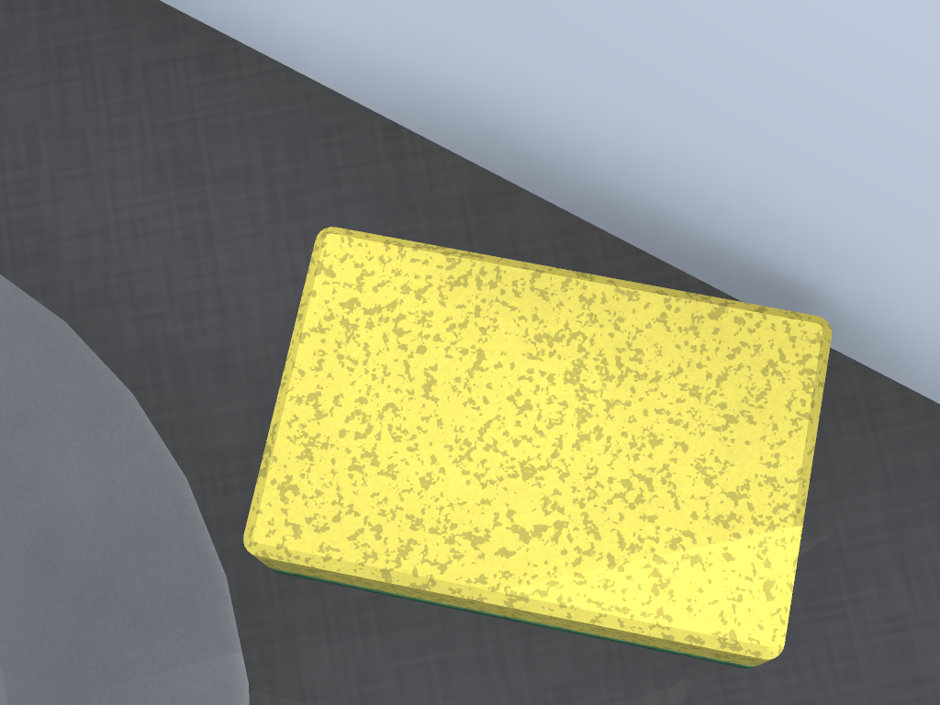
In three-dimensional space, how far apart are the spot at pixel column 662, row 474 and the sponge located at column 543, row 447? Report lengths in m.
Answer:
0.021 m
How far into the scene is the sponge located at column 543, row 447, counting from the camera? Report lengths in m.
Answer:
0.269 m
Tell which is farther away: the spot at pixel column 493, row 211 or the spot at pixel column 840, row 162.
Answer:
the spot at pixel column 493, row 211
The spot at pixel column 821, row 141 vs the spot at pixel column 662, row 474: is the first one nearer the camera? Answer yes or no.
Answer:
yes
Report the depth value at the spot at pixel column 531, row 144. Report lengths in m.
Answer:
0.287 m
